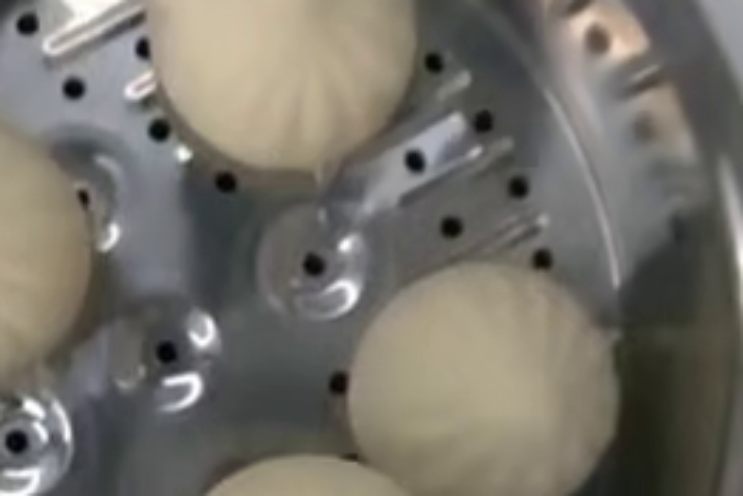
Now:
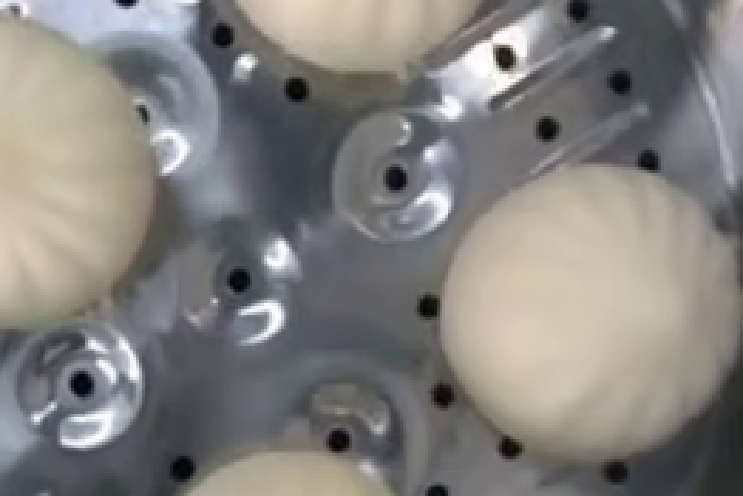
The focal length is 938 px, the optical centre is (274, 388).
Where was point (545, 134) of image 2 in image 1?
[450, 232]
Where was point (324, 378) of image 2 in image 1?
[239, 445]
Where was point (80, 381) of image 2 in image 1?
[15, 439]
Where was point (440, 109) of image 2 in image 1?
[355, 204]
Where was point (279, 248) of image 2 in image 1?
[204, 323]
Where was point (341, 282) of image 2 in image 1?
[260, 357]
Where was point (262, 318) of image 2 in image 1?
[184, 388]
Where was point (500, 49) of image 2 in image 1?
[411, 153]
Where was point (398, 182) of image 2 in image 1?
[316, 268]
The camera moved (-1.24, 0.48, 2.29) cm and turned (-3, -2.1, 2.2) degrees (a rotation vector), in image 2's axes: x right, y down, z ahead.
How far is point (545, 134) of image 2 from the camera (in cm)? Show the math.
Same point in image 1: (450, 232)
Lens distortion: small
With the camera's turn undone = (450, 232) rotated by (3, 2.1, -2.2) degrees = (481, 172)
Shift in x = 481 - 545 = -64 px
Pixels from centre = 481 - 274 = 207 px
Depth = (focal length * move right - pixels from centre * move ahead) / shift = (938 * (-1.24) - 207 * 2.29) / (-64) = (-1163.12 - 474.03) / (-64) = -1637.15 / (-64) = 25.6 cm
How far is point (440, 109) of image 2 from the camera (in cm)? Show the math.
Same point in image 1: (355, 204)
Lens distortion: small
With the camera's turn undone = (355, 204) rotated by (3, 2.1, -2.2) degrees = (383, 148)
Shift in x = 383 - 440 = -57 px
Pixels from centre = 383 - 274 = 109 px
Depth = (focal length * move right - pixels from centre * move ahead) / shift = (938 * (-1.24) - 109 * 2.29) / (-57) = (-1163.12 - 249.61) / (-57) = -1412.73 / (-57) = 24.8 cm
